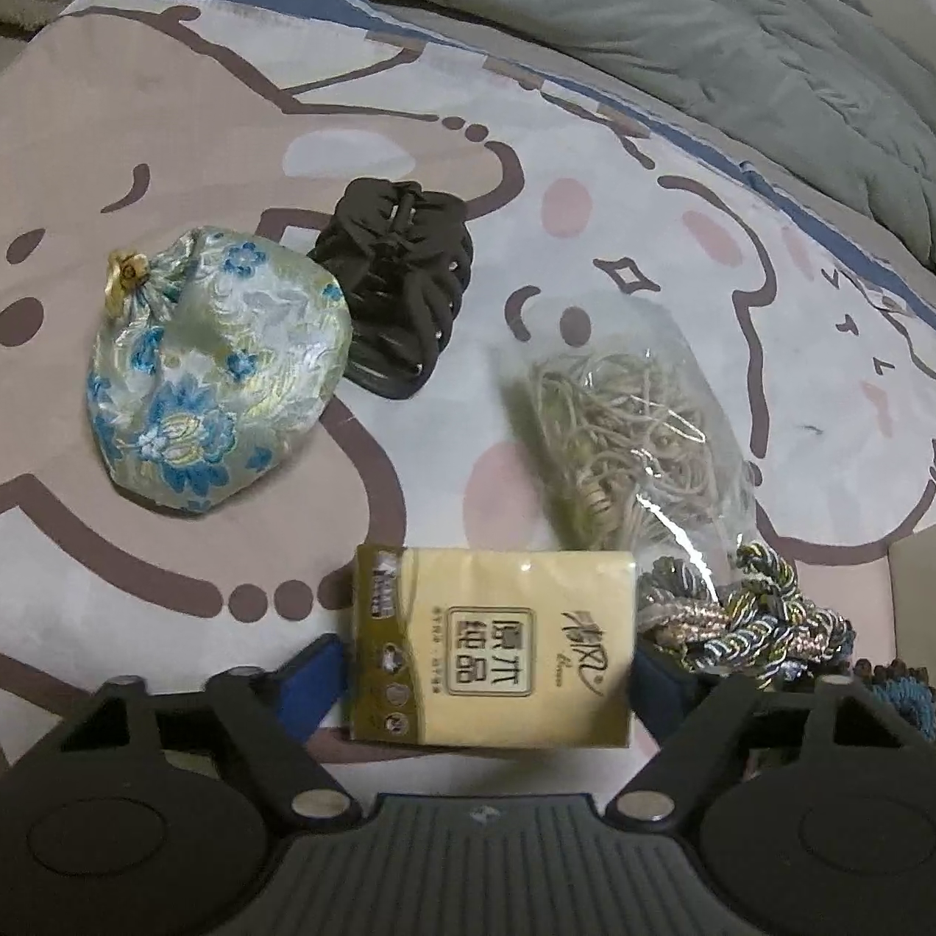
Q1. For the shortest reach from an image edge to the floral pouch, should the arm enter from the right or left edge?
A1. left

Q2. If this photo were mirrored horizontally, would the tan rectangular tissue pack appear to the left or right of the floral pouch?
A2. left

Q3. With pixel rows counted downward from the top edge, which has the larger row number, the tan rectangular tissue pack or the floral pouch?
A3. the tan rectangular tissue pack

